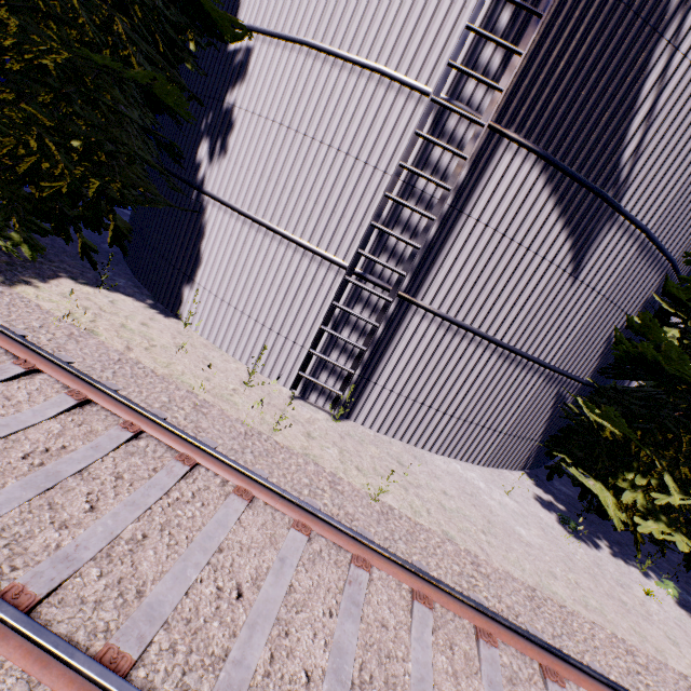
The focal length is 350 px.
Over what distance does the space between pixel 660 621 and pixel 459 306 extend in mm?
6346

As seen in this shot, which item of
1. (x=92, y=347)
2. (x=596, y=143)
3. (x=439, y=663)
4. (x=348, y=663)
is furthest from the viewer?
(x=596, y=143)

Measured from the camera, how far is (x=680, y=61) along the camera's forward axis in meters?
5.52

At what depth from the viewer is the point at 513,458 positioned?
8.64 meters

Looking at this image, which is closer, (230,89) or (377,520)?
(377,520)

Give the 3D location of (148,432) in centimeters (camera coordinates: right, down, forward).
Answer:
(-235, 104, 412)

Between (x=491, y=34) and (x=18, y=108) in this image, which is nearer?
(x=491, y=34)

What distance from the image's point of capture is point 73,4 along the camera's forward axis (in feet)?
21.1

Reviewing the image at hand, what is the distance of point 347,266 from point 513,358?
3.92 m

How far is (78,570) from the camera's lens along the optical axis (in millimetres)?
2650

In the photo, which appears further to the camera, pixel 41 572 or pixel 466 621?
pixel 466 621

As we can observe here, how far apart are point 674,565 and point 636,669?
5.63 meters

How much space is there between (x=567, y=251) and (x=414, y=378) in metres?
3.69

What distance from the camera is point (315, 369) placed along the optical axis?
277 inches

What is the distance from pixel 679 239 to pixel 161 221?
11.4 meters

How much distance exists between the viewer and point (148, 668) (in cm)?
234

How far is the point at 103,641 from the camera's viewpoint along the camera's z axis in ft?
7.73

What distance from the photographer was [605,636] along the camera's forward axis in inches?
190

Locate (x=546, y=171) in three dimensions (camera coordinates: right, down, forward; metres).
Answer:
(3.43, -2.97, 5.89)

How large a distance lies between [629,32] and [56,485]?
31.3ft

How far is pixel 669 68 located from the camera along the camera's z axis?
5.54 meters

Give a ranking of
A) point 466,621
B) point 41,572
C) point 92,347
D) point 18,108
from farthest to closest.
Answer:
point 18,108 → point 92,347 → point 466,621 → point 41,572

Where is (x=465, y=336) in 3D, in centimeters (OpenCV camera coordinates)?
(237, -18, 679)
